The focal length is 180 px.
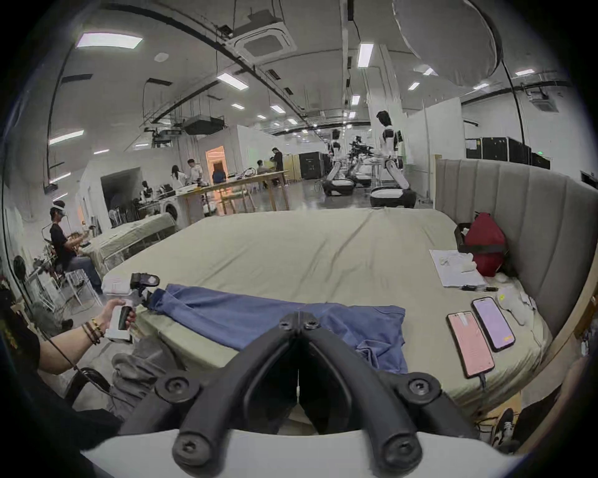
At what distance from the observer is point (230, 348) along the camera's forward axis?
312 mm

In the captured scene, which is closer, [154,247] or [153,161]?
[154,247]

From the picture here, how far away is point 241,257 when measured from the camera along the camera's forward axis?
0.697m

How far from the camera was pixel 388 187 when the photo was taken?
244.0 centimetres

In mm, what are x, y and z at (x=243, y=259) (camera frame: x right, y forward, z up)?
(-223, 682, -79)

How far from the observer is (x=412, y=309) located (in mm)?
337

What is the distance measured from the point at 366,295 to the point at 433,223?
2.121ft

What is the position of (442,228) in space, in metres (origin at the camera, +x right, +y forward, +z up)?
(0.688, 0.666, 0.051)

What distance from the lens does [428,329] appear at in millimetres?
277

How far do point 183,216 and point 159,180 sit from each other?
205.37 inches

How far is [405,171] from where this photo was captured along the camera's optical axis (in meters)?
3.357

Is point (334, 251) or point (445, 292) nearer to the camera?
point (445, 292)

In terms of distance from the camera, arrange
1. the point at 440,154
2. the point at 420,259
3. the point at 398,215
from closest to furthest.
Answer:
the point at 420,259, the point at 398,215, the point at 440,154

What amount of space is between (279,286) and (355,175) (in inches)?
190.72

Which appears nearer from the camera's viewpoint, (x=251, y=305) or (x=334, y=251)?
(x=251, y=305)

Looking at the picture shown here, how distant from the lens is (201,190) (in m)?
2.259

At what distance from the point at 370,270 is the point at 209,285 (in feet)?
1.716

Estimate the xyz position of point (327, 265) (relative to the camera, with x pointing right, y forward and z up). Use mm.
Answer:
(92, 568, -85)

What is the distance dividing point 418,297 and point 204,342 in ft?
1.729

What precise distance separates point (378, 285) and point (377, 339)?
0.646ft

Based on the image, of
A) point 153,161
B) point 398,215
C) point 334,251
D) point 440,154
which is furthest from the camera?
point 153,161

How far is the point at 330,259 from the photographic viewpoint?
1.982 ft

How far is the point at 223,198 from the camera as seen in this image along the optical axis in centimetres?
335.7
